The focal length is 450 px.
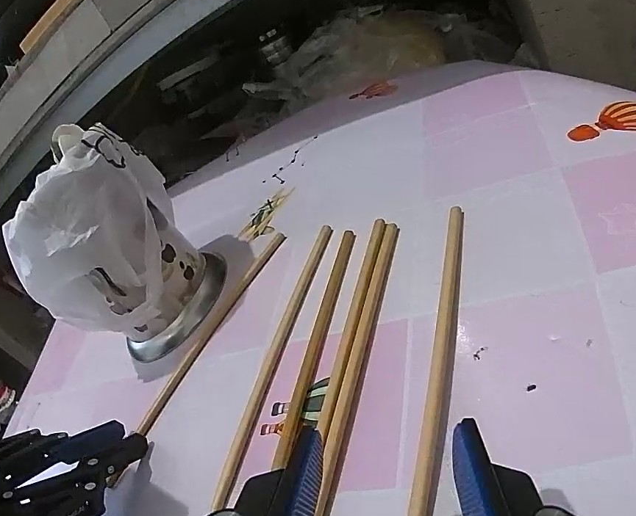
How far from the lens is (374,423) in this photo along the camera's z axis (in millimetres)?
201

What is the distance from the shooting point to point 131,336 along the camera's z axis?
0.36 m

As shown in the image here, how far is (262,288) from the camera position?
13.22 inches

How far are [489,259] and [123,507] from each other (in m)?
0.28

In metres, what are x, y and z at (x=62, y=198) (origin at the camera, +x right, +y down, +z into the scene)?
(-0.172, -0.045, 0.269)

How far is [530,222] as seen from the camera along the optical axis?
0.786 feet

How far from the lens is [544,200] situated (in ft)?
0.81

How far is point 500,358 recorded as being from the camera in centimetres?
19.0

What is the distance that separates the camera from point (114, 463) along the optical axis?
24.8cm

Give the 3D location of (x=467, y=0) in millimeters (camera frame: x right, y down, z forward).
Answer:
(244, -474, 685)

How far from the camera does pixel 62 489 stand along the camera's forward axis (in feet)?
0.65

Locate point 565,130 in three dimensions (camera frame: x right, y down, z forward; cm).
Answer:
(17.4, -9.9, 28.4)

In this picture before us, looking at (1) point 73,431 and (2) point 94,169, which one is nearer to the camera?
(2) point 94,169

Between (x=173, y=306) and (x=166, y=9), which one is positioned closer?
(x=173, y=306)

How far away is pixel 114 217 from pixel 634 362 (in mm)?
313

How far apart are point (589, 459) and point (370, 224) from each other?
22.1 centimetres

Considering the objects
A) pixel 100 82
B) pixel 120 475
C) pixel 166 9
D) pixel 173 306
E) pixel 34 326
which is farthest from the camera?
pixel 34 326

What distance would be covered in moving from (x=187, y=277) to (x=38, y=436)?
17.1cm

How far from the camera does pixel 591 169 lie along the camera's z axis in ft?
0.80

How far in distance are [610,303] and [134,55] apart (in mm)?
528

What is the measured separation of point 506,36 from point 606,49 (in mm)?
213

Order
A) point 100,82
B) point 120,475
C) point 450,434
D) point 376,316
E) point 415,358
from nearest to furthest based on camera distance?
1. point 450,434
2. point 415,358
3. point 376,316
4. point 120,475
5. point 100,82

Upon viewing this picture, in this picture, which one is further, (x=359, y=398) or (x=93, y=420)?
(x=93, y=420)
